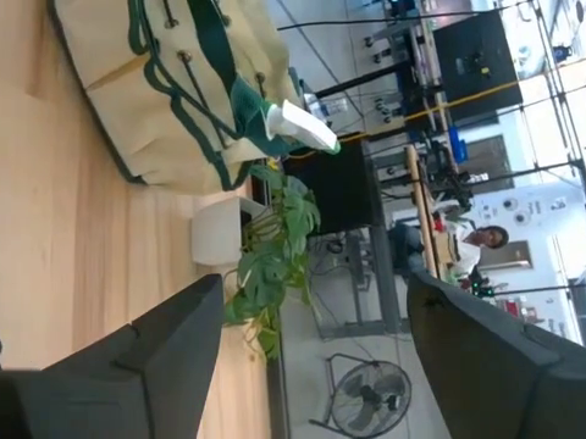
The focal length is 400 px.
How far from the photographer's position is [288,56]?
1.188 ft

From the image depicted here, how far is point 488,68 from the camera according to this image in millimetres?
2426

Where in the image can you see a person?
(491,238)

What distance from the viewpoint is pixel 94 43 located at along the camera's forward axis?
285 millimetres

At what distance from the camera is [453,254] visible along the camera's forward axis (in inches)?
94.27

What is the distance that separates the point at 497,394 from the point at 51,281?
0.938 feet

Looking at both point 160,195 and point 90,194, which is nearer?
point 90,194

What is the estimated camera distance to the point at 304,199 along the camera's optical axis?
15.27 inches

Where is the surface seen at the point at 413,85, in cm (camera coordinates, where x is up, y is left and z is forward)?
(88.5, -79.3, 264.1)

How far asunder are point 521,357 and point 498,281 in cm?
386.3

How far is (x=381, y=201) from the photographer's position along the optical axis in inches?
100.84

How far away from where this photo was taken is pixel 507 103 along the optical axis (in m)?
2.412

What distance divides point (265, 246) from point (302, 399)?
2285 mm

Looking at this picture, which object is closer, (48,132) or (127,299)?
(48,132)

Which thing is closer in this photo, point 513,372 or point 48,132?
point 513,372

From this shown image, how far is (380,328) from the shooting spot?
2708 millimetres

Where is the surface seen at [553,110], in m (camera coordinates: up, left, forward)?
(0.922, -2.196, 3.384)

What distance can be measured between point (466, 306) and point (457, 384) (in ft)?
0.053

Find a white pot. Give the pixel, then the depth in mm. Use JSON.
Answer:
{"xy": [219, 232], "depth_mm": 386}
